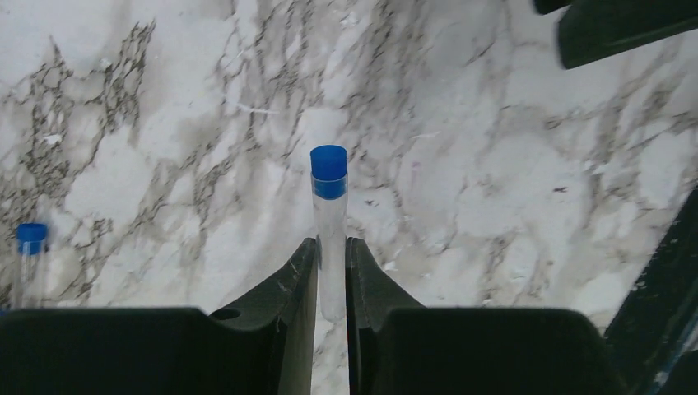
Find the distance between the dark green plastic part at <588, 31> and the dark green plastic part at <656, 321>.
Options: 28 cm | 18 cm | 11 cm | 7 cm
28 cm
